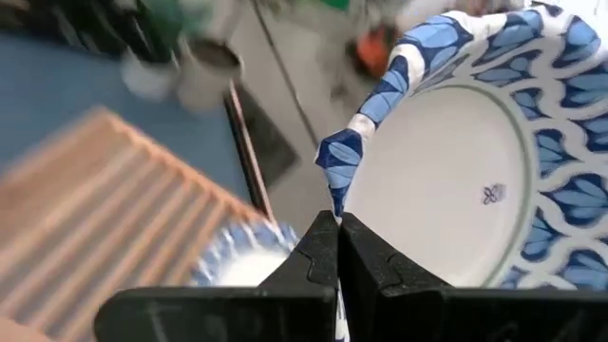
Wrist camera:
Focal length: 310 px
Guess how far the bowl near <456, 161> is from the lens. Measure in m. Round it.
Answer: around 0.16 m
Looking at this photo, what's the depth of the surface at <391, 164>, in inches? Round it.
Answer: around 6 in
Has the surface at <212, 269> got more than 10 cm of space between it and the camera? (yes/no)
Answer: yes
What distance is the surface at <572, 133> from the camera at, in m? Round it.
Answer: around 0.16 m
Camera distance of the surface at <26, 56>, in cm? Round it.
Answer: around 50 cm
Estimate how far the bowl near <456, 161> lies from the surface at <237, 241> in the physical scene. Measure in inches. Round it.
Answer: around 11 in
